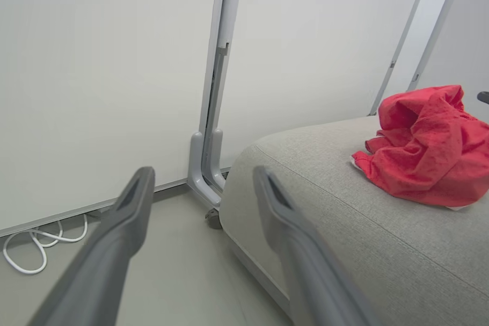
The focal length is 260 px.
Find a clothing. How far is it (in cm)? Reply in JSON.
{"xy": [432, 147], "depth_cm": 33.4}
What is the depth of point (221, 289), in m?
0.62
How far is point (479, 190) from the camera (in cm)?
33.6
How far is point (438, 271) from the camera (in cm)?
30.1
